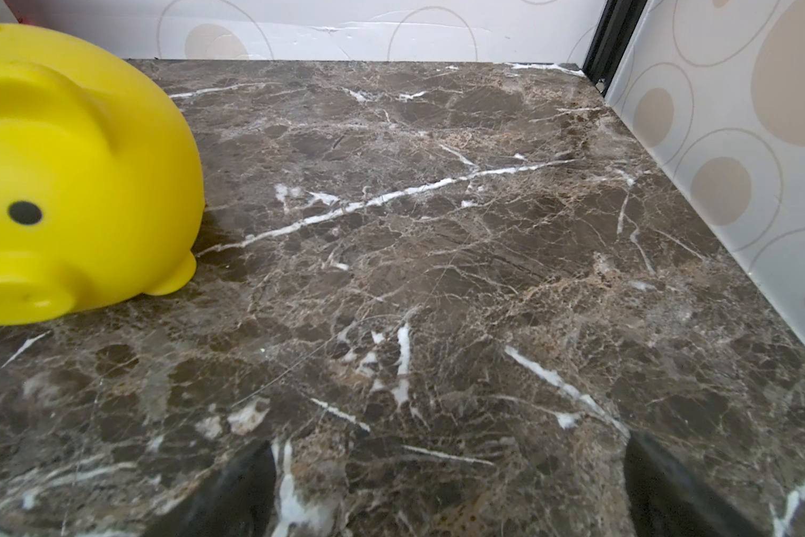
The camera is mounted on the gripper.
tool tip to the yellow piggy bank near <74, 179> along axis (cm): 5.7
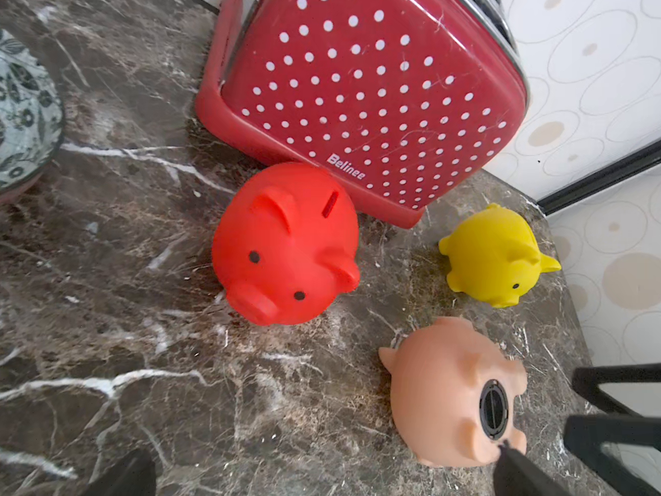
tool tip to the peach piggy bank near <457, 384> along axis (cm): 14.4
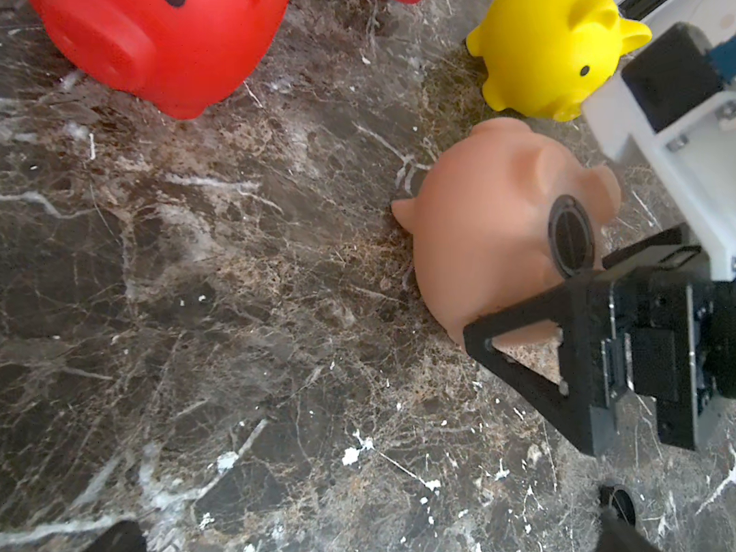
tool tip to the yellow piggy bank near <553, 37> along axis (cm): 32.4
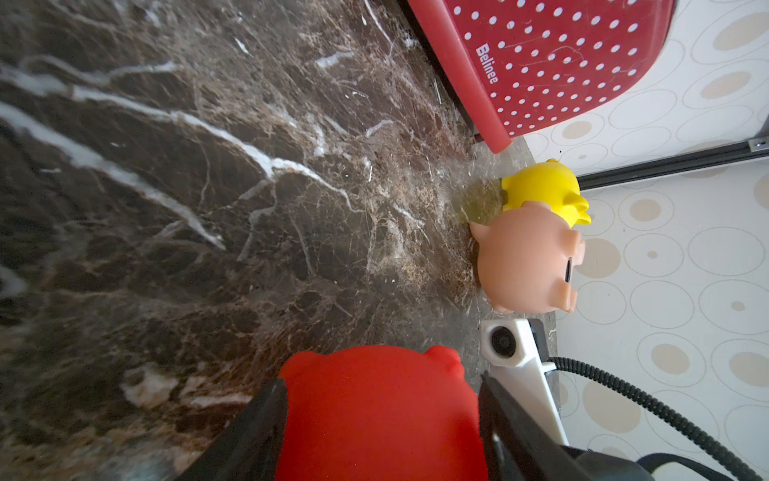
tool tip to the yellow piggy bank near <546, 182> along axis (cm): 33.4
